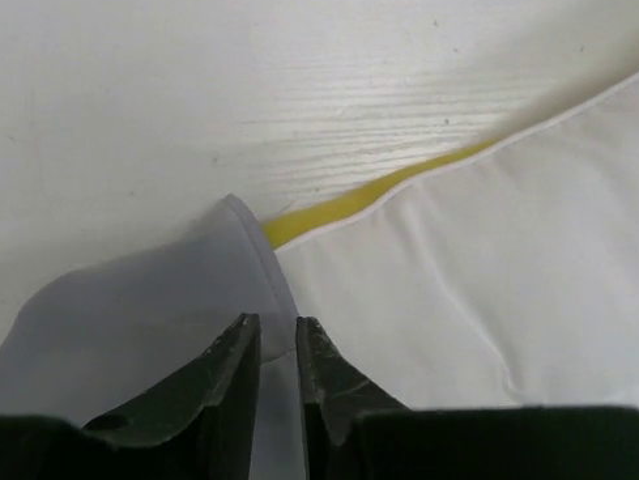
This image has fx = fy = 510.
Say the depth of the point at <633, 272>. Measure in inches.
10.6 in
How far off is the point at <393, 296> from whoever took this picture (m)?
0.260 m
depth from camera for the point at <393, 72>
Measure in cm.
25.6 cm
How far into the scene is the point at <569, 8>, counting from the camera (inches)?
10.2 in
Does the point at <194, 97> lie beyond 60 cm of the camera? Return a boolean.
False
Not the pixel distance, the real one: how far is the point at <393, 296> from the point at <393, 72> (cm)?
11.0 cm
